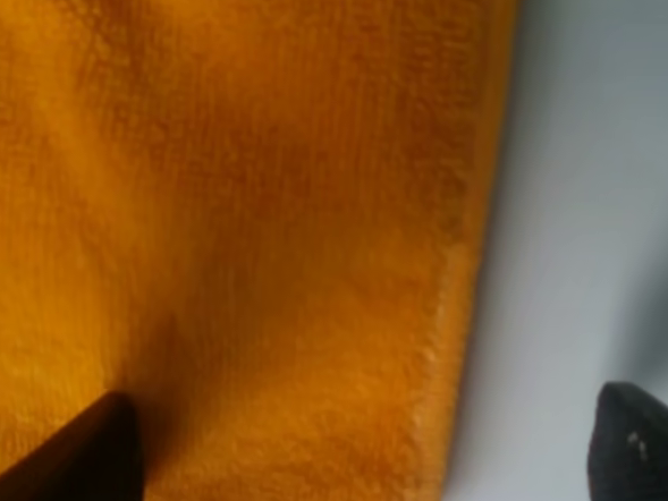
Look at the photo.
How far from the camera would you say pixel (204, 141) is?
101 millimetres
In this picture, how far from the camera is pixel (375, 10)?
95 millimetres
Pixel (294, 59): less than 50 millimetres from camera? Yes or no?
no
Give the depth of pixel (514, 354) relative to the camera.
118 millimetres
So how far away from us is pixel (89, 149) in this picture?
103 millimetres
